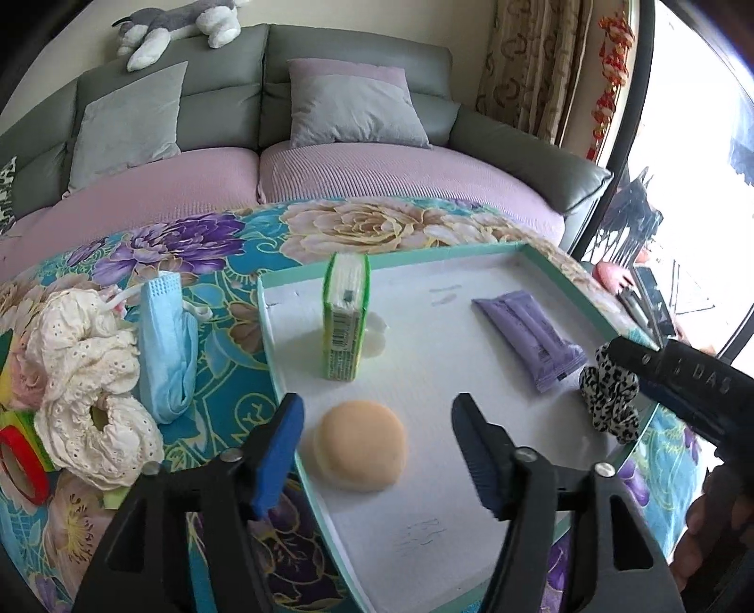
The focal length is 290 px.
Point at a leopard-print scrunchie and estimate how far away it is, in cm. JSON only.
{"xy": [610, 393], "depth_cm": 15.7}
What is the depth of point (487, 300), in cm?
25.1
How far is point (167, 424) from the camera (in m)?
0.137
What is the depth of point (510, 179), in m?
0.680
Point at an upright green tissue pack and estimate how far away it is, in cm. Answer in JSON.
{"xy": [345, 317], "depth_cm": 14.0}
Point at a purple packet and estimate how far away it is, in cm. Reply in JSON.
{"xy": [529, 337], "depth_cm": 20.6}
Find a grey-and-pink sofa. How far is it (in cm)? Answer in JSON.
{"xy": [329, 165], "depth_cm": 51.8}
